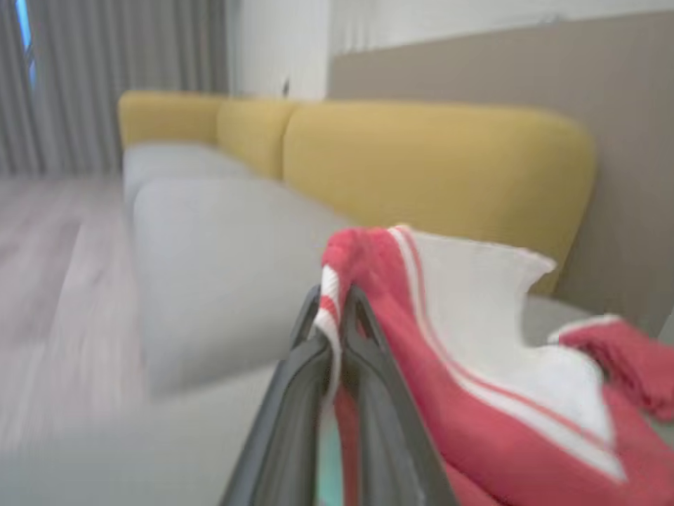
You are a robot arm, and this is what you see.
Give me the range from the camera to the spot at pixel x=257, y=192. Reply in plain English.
The distance between the lens and the spot at pixel x=257, y=192 is 114.0 centimetres.

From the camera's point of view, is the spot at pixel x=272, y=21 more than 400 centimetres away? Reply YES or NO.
NO

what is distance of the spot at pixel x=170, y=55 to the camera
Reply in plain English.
In camera coordinates, the spot at pixel x=170, y=55 has a depth of 289.7 centimetres.

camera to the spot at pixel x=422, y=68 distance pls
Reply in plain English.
The distance from the camera to the spot at pixel x=422, y=68 is 116.9 centimetres.

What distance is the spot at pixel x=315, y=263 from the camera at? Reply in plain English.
In camera coordinates, the spot at pixel x=315, y=263 has a depth of 66.4 centimetres.

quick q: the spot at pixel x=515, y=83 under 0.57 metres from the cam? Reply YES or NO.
NO

